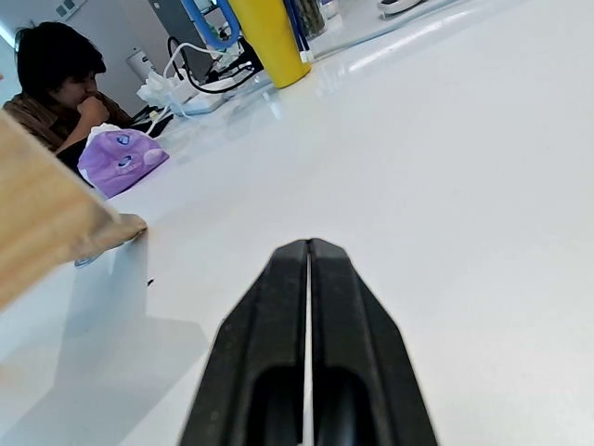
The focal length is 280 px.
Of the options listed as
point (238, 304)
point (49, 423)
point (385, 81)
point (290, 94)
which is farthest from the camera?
point (290, 94)

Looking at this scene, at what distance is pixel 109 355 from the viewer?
0.611 ft

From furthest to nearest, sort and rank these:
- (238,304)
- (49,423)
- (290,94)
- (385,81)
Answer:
(290,94) > (385,81) > (49,423) > (238,304)

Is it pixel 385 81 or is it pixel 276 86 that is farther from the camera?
pixel 276 86

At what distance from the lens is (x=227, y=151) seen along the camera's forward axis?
0.370 metres

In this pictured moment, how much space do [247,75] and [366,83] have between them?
429mm

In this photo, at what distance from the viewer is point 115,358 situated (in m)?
0.181

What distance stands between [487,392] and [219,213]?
0.755ft

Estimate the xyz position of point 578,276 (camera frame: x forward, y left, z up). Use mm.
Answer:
(104, -104, -15)

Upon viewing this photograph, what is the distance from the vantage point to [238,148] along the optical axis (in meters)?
0.362

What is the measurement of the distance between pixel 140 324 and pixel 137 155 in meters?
0.379

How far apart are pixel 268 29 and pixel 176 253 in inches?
13.92

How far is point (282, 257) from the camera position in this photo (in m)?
0.081

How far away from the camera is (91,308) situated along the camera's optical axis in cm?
24.6

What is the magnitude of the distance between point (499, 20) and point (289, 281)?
35.7cm

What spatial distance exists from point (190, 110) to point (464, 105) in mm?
585

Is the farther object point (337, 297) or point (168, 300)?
point (168, 300)

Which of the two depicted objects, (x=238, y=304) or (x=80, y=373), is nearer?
(x=238, y=304)

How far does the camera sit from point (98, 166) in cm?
45.8

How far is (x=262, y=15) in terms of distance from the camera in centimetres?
39.1

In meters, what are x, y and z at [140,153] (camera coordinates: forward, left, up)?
(0.477, 0.270, 0.141)

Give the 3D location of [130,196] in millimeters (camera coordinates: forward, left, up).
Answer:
(431, 260, 62)

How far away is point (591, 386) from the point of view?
83 mm
